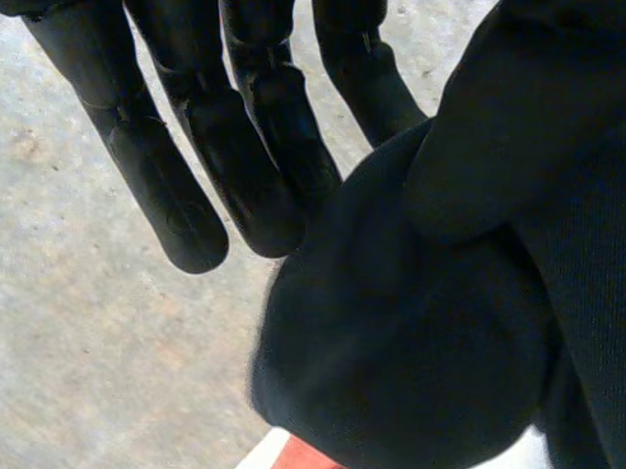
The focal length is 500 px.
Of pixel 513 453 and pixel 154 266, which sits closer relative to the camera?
pixel 513 453

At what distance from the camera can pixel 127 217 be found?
0.549 metres

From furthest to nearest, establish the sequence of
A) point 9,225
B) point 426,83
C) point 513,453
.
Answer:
point 426,83 > point 9,225 > point 513,453

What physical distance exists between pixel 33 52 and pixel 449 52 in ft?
1.522

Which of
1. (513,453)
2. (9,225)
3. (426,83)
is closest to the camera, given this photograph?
(513,453)

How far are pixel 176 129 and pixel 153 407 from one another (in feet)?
1.028

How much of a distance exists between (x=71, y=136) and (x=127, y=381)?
27.2cm

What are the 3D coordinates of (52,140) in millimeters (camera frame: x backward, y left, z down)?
(-533, 272, -98)

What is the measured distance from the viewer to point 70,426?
542 mm

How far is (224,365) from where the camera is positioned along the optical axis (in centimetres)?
57.4

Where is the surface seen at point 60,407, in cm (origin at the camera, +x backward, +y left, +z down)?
(-54.0, 27.6, 18.9)

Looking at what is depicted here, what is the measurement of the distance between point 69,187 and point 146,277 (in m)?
0.124

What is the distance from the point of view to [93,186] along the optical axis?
54.1cm

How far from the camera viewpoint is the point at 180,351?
22.18 inches

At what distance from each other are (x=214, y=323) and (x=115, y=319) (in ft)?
0.351

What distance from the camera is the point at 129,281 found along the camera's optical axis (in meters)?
0.551

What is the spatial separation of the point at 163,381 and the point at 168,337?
0.169 ft

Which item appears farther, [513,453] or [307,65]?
[307,65]

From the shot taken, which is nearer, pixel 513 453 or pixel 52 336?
pixel 513 453

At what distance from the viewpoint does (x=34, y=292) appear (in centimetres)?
53.2

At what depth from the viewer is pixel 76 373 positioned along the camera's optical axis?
54.2 cm

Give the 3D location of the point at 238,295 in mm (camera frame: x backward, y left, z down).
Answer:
(-575, 85, 71)

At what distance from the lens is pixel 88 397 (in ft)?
1.788
